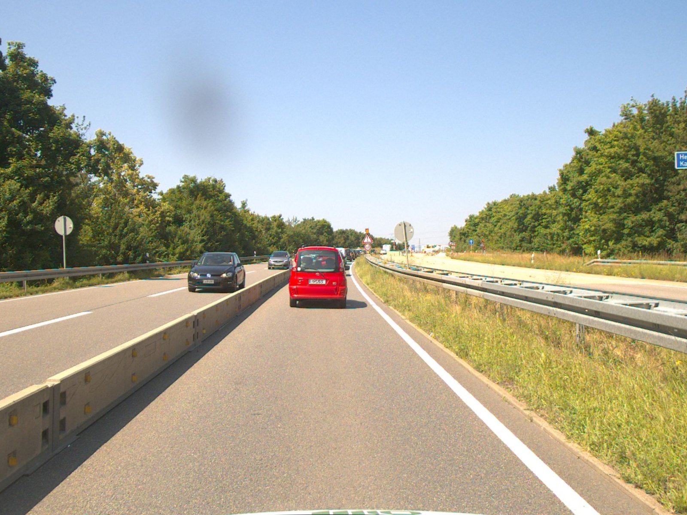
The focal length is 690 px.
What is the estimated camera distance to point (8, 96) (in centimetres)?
3481

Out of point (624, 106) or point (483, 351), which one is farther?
point (624, 106)

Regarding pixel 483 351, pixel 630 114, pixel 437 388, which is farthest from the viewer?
pixel 630 114

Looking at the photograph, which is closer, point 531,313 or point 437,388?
point 437,388

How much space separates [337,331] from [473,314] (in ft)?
8.66

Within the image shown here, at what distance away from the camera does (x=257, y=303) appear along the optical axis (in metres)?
20.4

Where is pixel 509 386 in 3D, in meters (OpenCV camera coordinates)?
(1.86, 1.38, 7.80)

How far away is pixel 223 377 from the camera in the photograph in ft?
27.9

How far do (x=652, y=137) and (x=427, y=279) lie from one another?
35071mm

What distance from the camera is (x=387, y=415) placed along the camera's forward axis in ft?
21.5

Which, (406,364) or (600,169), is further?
(600,169)

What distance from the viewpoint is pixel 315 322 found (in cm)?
1529

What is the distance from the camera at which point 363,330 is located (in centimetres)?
1387

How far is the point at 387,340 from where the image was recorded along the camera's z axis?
1222cm

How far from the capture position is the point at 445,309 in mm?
15361

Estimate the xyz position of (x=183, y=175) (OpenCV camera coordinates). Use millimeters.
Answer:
(-17128, -8377, 73868)

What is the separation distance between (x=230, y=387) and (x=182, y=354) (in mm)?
2302

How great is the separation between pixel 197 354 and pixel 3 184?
80.1 ft

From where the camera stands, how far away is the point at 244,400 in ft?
23.5

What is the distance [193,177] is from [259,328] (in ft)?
202

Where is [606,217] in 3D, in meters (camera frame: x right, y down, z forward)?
(18.27, -2.65, 48.66)

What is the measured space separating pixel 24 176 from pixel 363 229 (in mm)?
44345

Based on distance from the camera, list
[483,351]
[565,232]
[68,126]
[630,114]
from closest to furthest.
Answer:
[483,351] < [68,126] < [630,114] < [565,232]
